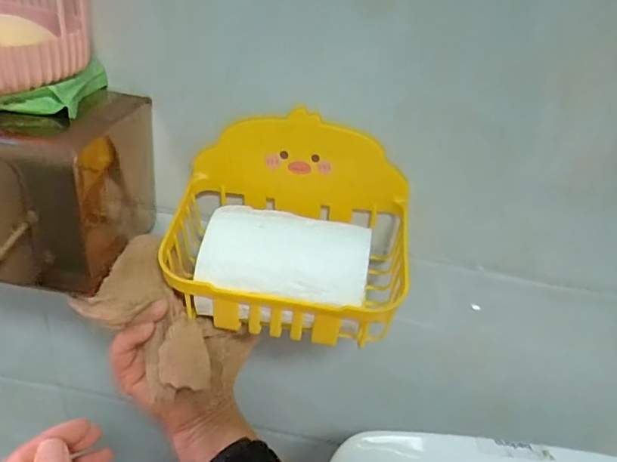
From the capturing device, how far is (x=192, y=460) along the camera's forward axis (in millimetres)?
382

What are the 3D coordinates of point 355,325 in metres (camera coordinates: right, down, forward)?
(0.035, 0.071, 0.374)

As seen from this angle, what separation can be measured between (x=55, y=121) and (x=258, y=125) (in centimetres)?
14.5

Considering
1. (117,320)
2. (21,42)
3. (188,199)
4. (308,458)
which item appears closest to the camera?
(21,42)

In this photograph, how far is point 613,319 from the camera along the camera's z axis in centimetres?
46.9

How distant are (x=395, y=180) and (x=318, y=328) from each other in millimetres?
133

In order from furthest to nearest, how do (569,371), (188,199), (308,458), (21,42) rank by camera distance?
(308,458), (569,371), (188,199), (21,42)

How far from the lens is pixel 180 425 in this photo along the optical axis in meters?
0.387

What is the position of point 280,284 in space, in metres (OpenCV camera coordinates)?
(-0.020, 0.039, 0.355)

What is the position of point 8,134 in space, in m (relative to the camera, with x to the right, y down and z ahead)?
(-0.206, -0.066, 0.341)

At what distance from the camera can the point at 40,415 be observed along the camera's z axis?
3.018ft

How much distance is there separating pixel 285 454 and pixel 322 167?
419 mm

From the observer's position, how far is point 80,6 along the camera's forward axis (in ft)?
1.072

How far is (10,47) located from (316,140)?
8.35 inches

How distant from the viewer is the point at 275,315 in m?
0.370

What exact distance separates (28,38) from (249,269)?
7.98 inches

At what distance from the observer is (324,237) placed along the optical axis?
36.8cm

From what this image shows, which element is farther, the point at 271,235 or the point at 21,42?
the point at 271,235

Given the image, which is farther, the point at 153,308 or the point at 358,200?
the point at 358,200

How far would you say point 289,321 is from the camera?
1.223ft

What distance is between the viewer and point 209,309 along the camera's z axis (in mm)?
373

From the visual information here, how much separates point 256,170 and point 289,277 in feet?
0.361

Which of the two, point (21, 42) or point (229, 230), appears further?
point (229, 230)
